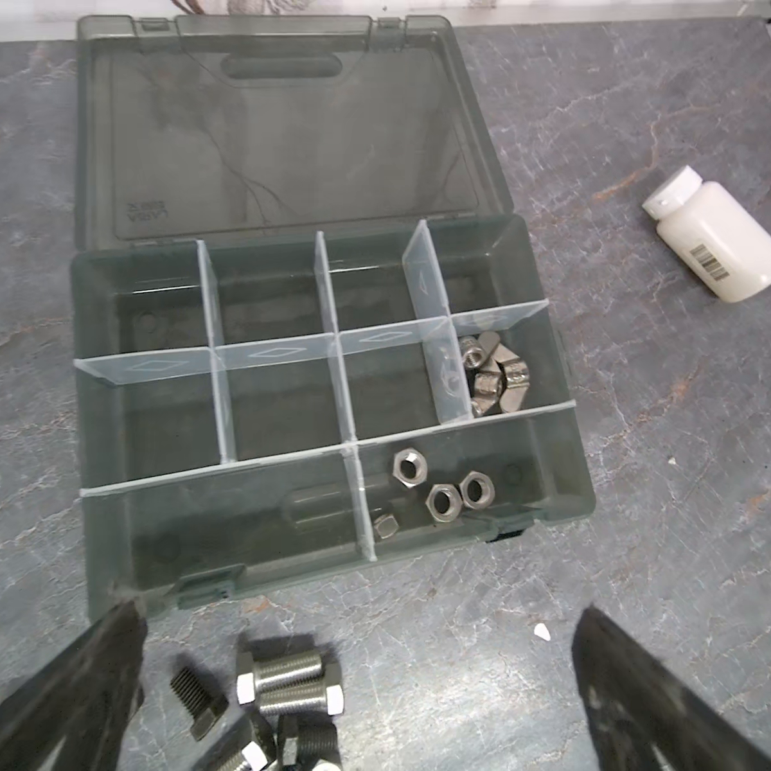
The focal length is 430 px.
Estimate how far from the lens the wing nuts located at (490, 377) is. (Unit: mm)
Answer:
About 306 millimetres.
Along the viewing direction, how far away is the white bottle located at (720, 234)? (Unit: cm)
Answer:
I'd estimate 33.7 centimetres.
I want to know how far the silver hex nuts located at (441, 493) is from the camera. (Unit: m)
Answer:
0.299 metres.
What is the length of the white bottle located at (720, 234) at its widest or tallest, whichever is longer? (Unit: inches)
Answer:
Roughly 4.3 inches at its longest.
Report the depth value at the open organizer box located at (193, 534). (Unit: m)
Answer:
It's roughly 0.274 metres from the lens.
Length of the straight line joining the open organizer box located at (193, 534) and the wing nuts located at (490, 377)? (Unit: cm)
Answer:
22.2 centimetres
